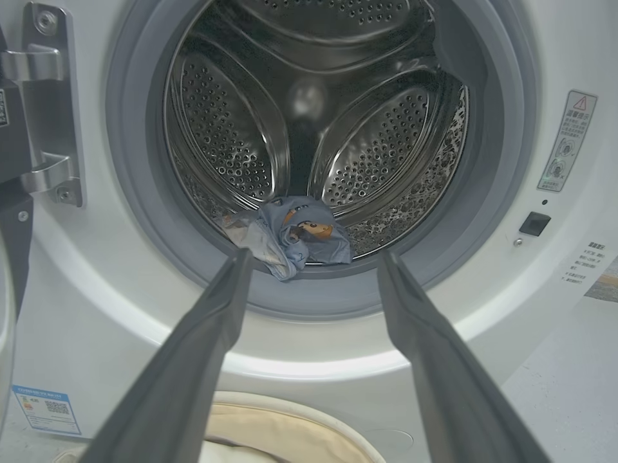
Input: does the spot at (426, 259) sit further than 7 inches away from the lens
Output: yes
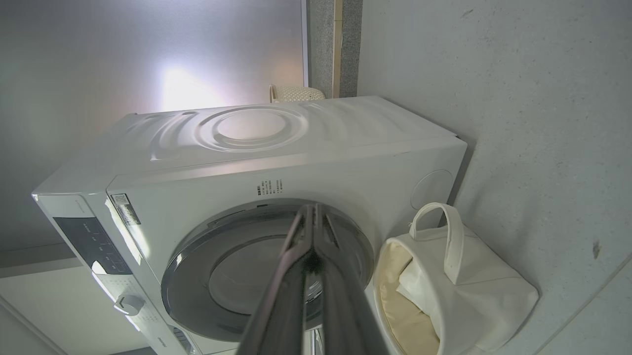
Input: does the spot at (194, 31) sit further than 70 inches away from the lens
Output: no
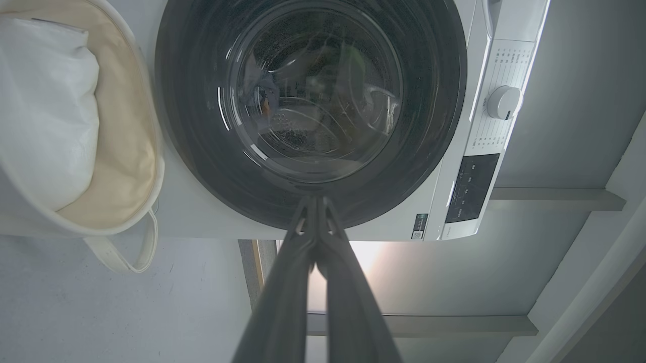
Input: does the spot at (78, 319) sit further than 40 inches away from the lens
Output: no
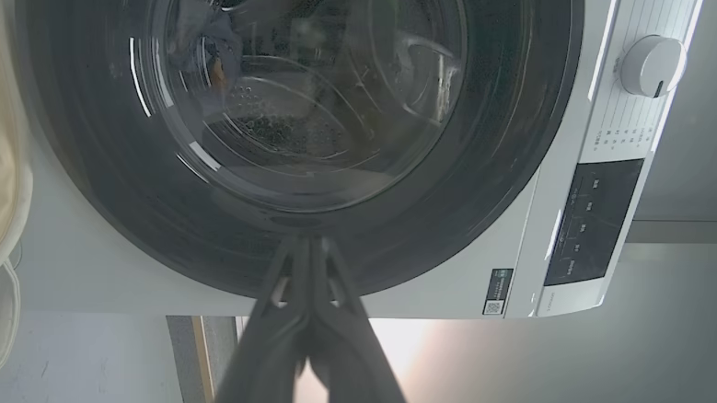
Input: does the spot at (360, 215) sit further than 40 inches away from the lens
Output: no
